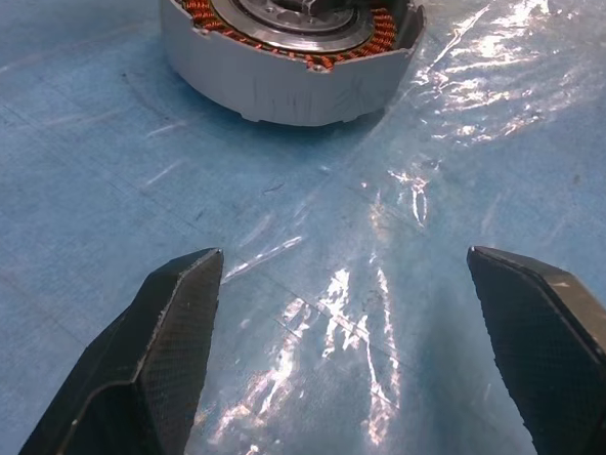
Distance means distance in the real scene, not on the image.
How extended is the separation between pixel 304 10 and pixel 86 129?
8.2 centimetres

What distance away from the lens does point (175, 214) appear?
11.7cm

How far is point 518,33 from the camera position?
0.764 feet

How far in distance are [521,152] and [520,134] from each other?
0.012m

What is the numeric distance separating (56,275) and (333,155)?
0.092 metres

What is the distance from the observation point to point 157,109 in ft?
0.454

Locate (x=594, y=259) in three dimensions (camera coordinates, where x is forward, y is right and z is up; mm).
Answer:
(140, 102, -11)

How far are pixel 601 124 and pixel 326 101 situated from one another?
0.501ft

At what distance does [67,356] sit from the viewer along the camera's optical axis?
0.090 metres

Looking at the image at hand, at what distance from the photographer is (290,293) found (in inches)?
4.32

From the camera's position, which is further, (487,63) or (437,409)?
(487,63)

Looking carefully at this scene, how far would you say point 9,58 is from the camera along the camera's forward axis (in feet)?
0.452

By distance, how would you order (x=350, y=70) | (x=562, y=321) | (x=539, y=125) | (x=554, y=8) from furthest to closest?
(x=554, y=8)
(x=539, y=125)
(x=350, y=70)
(x=562, y=321)

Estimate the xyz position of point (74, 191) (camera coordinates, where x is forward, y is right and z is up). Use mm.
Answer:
(115, -65, 10)

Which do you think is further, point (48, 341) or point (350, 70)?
point (350, 70)

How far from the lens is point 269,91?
0.394 ft

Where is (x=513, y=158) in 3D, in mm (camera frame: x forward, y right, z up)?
(164, 86, 28)

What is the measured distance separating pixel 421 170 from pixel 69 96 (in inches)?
4.91

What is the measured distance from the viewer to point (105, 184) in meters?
0.118

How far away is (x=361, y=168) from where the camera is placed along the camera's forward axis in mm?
142

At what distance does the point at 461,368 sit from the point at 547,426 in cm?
3.5

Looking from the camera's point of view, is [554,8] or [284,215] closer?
[284,215]

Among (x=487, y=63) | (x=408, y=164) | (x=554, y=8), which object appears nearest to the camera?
(x=408, y=164)
